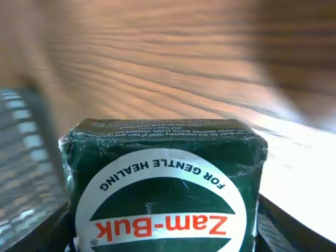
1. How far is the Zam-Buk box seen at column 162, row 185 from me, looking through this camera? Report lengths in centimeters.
6.9 centimeters.
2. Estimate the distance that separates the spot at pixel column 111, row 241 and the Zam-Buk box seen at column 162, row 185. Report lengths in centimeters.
2.5 centimeters.
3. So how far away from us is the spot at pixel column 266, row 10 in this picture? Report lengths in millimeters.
107 millimeters.
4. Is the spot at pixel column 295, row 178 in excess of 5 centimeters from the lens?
Yes.
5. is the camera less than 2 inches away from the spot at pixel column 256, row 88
No.
